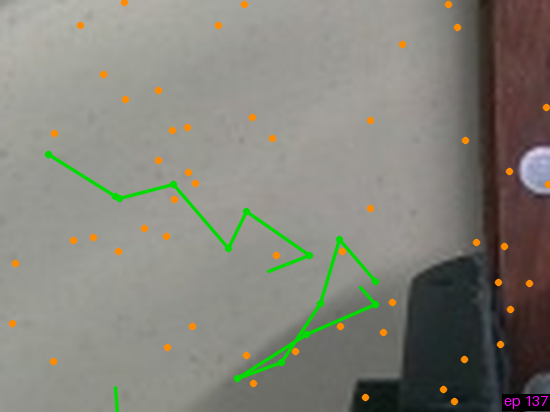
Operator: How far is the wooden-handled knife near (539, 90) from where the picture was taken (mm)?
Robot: 93
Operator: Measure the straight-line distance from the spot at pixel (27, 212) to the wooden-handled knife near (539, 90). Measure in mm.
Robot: 65
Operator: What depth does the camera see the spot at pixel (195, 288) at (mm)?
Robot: 117
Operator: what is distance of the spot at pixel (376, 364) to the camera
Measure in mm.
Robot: 112
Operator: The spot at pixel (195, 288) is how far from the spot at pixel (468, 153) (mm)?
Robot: 40
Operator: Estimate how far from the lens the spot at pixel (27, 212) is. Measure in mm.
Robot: 122
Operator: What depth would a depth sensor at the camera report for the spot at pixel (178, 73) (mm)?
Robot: 127
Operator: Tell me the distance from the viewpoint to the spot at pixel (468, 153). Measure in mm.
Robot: 121
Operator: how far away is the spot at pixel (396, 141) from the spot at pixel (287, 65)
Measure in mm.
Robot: 18
